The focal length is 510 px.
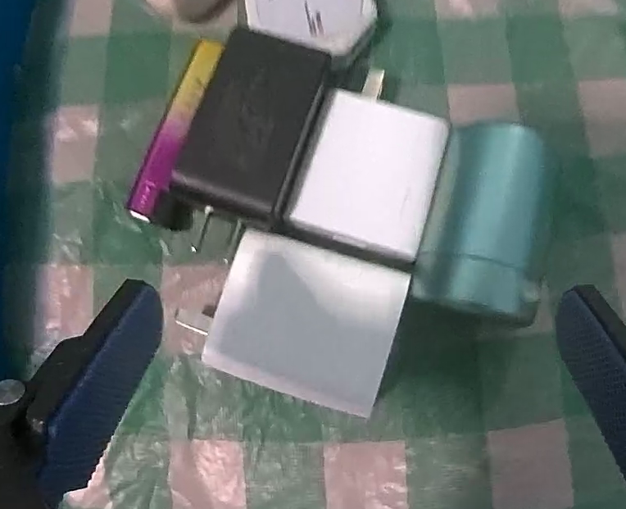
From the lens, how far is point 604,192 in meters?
0.170

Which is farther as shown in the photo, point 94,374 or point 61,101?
point 61,101

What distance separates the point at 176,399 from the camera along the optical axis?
0.646ft

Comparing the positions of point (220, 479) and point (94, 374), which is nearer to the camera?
point (94, 374)

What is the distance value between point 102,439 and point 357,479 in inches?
4.80

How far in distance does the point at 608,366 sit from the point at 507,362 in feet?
0.308

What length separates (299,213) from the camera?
171 millimetres

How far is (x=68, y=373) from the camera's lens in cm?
8.0

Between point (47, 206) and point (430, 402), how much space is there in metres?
0.187

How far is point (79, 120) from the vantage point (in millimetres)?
215

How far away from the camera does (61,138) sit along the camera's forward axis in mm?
215

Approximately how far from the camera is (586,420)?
6.48 inches

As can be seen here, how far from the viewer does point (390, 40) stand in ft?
0.638

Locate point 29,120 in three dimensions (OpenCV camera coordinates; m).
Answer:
(-0.147, -0.061, 0.221)

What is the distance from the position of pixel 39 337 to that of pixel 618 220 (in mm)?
254

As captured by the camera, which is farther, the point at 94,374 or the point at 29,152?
the point at 29,152

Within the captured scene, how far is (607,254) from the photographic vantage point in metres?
0.167

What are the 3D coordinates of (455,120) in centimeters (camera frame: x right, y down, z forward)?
(5.6, -5.2, 18.6)

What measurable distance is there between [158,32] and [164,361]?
0.149m

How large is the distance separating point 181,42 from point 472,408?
0.199 metres

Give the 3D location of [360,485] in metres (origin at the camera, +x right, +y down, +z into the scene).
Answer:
(0.016, 0.091, 0.180)
